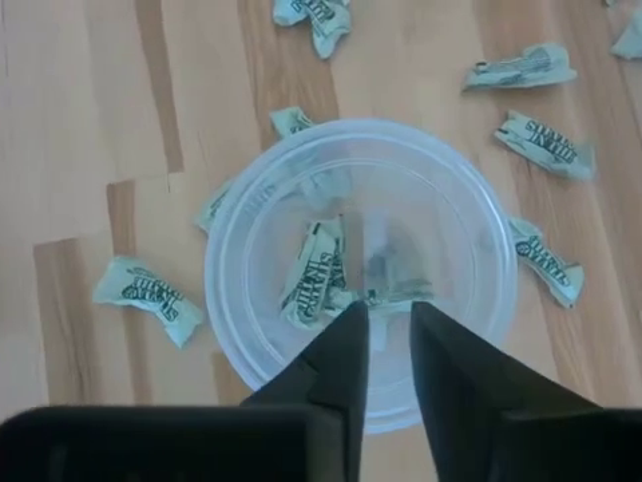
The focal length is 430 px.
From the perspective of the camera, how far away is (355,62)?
24.7cm

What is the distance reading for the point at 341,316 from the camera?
0.096 metres

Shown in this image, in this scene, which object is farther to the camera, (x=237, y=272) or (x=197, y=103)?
(x=197, y=103)

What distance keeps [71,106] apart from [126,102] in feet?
0.103

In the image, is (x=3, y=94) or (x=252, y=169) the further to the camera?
(x=3, y=94)

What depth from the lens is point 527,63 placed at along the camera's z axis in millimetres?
229

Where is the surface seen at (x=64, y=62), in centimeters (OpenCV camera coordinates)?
(-14.7, -10.2, 25.7)

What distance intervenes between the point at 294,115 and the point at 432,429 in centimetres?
18.7

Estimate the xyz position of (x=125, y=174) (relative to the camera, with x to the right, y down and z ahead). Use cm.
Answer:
(-10.8, -3.7, 24.7)

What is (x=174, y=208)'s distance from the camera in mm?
243

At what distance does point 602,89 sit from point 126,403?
31.3 centimetres

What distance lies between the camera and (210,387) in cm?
23.0

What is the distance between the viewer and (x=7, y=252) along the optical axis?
245 millimetres

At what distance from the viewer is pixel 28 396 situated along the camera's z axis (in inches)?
9.27

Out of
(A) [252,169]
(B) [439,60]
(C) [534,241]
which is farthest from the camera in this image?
(B) [439,60]

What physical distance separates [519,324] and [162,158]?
21.4 cm

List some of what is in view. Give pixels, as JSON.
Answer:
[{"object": "clear cup", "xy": [225, 213]}]

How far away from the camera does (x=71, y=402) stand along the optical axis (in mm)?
234
